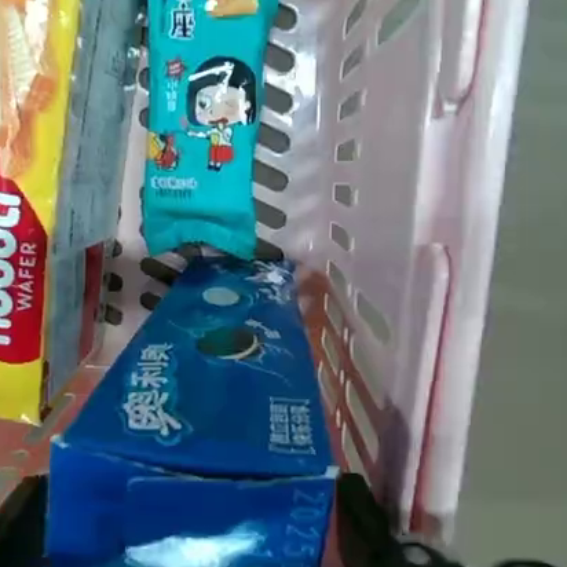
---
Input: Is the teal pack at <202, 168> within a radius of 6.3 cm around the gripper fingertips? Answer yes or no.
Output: No
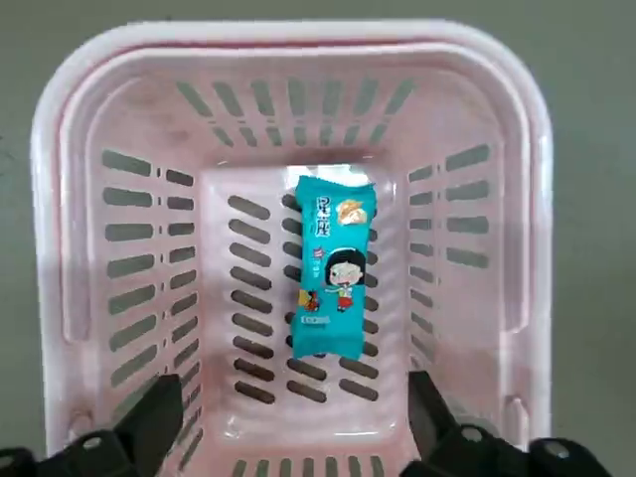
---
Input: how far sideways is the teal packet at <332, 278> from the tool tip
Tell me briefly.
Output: About 1.7 cm to the right.
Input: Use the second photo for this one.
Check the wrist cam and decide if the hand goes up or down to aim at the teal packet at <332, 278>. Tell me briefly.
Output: In the picture, up.
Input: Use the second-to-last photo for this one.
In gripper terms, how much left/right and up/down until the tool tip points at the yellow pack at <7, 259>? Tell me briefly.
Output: Shift 6.6 cm to the left and 6.4 cm up.
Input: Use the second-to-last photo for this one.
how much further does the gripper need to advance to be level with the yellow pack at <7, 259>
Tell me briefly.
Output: Around 3.2 cm forward.
